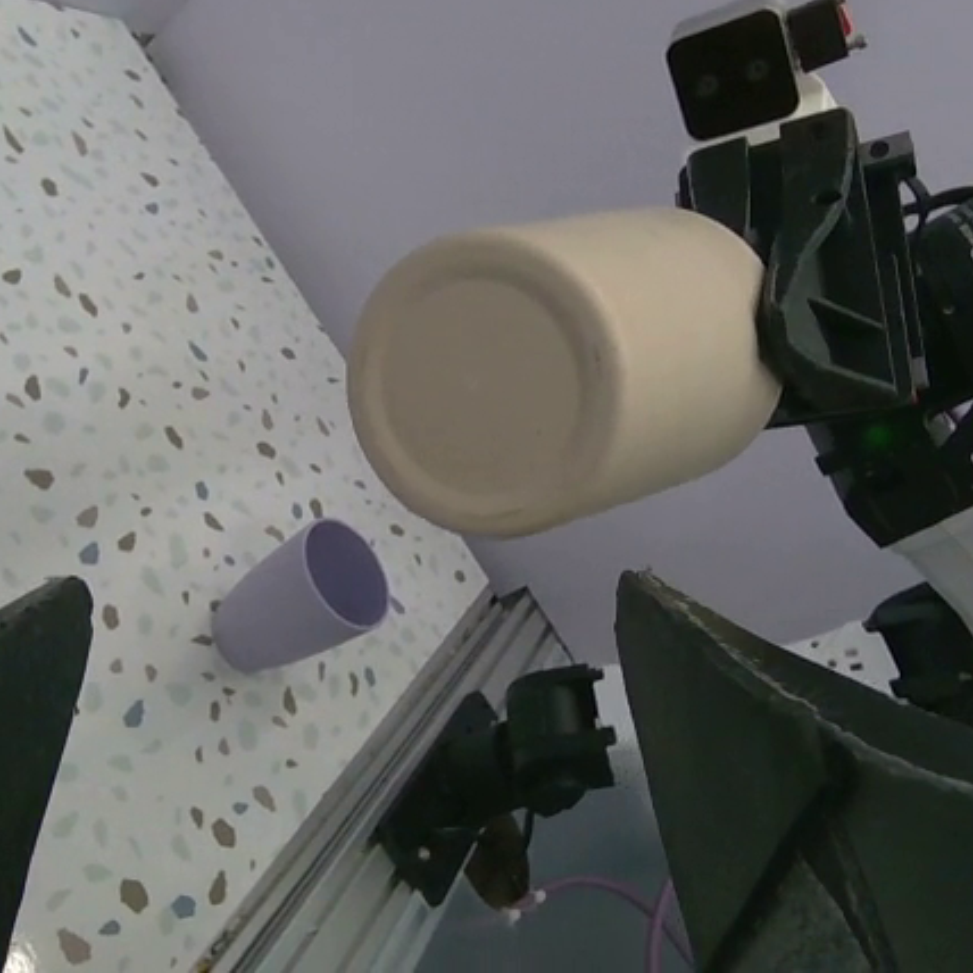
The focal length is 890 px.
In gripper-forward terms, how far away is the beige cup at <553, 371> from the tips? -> 1.4 inches
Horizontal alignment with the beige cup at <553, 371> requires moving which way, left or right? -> right
